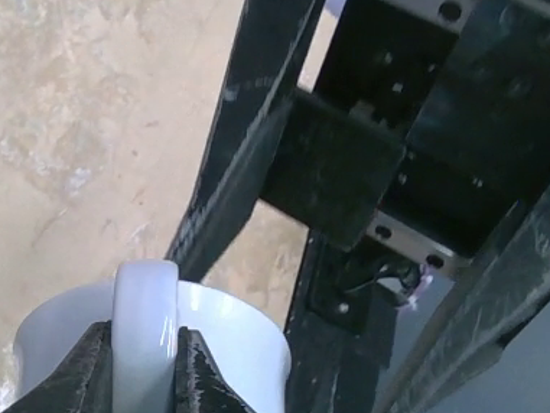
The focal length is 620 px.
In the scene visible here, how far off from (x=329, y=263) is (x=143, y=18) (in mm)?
292

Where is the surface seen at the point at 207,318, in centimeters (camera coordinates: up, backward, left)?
(-2.8, -15.5, 1.7)

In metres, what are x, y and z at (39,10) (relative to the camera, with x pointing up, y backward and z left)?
(0.167, -0.510, 0.200)

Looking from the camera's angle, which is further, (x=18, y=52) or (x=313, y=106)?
(x=18, y=52)

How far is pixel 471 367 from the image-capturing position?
0.558 feet

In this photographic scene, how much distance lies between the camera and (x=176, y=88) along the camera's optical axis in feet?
1.893

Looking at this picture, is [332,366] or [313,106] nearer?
[313,106]

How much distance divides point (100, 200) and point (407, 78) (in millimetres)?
346

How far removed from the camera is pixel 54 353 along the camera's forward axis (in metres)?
0.152

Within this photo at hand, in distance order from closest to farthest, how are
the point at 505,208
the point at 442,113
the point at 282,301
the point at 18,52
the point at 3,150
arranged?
the point at 442,113
the point at 505,208
the point at 3,150
the point at 18,52
the point at 282,301

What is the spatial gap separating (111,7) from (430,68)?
439 mm

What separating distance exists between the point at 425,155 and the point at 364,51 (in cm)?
3.8

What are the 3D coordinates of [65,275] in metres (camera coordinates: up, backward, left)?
(-0.052, -0.451, 0.158)

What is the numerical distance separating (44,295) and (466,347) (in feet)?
1.142

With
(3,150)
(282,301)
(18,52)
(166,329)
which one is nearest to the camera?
(166,329)

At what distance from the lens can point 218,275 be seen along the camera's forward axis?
0.540m

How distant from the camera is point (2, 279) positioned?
419 mm

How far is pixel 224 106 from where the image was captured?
0.591ft

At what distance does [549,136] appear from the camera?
17.7 cm

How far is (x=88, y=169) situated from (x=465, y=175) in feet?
1.163

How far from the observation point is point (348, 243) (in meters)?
0.226

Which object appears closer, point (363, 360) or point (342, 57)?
point (342, 57)

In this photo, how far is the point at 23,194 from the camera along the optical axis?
17.69 inches
